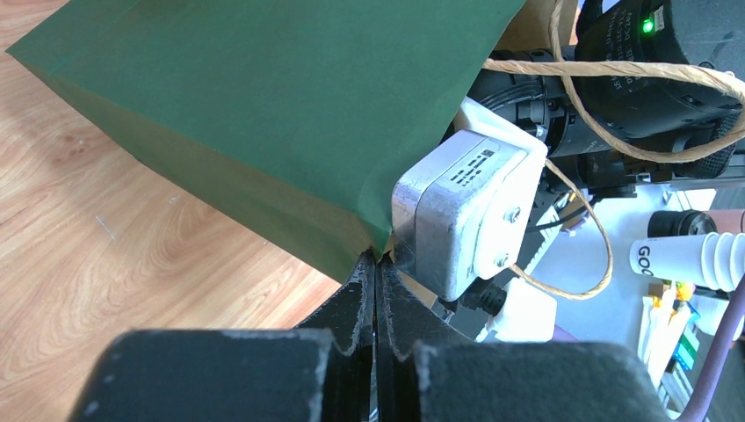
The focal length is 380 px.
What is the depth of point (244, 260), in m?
0.352
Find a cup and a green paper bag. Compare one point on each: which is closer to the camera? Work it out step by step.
Cup: at (666, 258), depth ≈ 62.0 cm
Green paper bag: at (278, 100), depth ≈ 14.5 cm
Compare the depths: 14.5 < 62.0
Answer: green paper bag
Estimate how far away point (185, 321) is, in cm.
32.6
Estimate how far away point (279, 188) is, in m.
0.134
